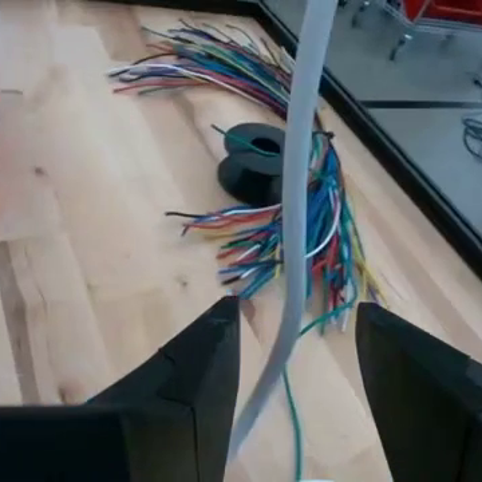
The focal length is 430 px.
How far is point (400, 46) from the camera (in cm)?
277.3
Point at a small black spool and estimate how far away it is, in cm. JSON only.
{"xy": [248, 169], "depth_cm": 32.4}
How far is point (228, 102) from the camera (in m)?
0.436
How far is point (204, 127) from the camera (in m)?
0.398
